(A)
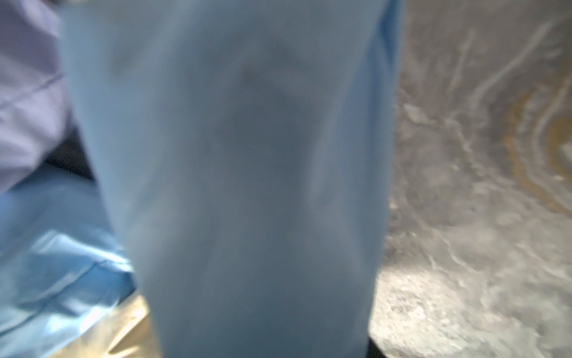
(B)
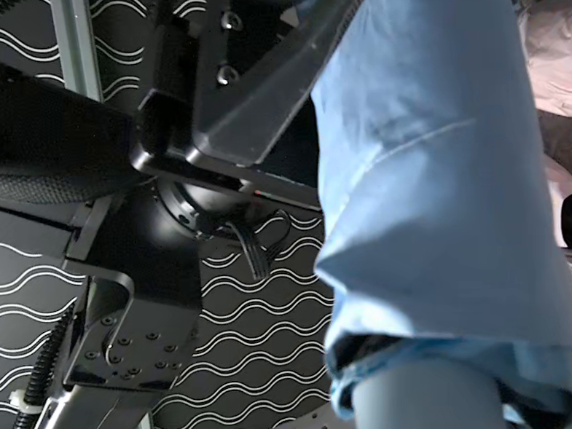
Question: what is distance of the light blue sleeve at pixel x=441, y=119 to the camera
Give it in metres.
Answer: 0.106 m

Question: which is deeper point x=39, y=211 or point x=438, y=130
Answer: point x=39, y=211

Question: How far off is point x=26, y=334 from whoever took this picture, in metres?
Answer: 0.697 m

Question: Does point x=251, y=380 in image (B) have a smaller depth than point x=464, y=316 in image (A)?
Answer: no

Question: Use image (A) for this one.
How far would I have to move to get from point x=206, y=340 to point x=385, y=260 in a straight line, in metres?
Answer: 0.078 m

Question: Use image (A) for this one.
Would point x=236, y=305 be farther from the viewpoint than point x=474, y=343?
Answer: no

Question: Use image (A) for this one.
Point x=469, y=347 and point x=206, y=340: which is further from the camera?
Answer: point x=469, y=347

